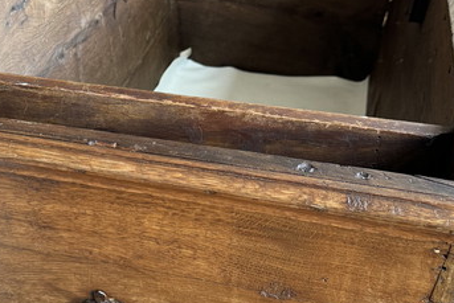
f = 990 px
Could you estimate how far the trunk wooden side panel is from the camera (feet)? Leave out the unit.
Answer: 3.2
